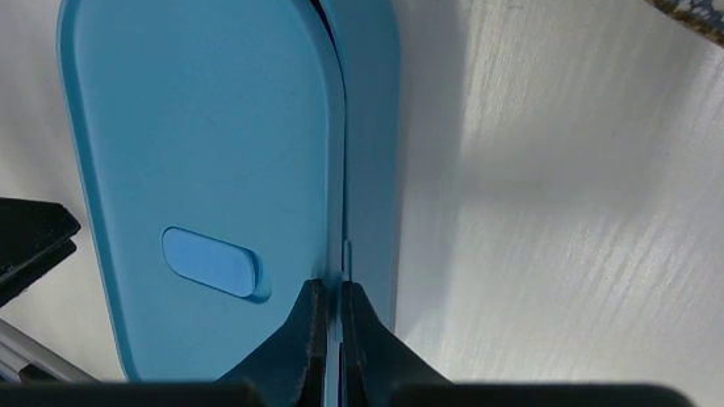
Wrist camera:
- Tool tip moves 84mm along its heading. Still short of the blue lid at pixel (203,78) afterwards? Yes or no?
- No
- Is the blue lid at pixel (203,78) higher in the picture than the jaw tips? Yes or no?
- Yes
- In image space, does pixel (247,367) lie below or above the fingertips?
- Below
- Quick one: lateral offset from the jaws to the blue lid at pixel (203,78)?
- Left: 36mm
